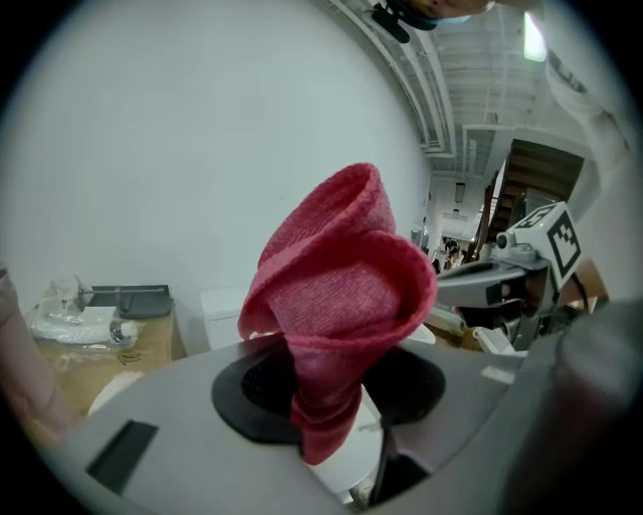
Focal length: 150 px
Input: the point at x=317, y=319 or the point at x=413, y=208 nearer to camera
Output: point at x=317, y=319
Input: Of the point at x=288, y=241 and the point at x=414, y=200, which one is farther from the camera?
Output: point at x=414, y=200
Input: The point at x=355, y=242 is how far from the camera (inches)?
Output: 2.7
Input: What's the camera's distance to the point at x=279, y=213 (inches)?
Output: 25.3
Input: Estimate how far from the lens the point at x=227, y=228 is. Measure in inches.
Output: 19.9
Input: The point at x=227, y=228 to the point at x=279, y=213, how far (inches)?
Output: 9.1
Input: how far between the point at x=355, y=242 and the point at x=317, y=319
Measure in inches.
Output: 1.6
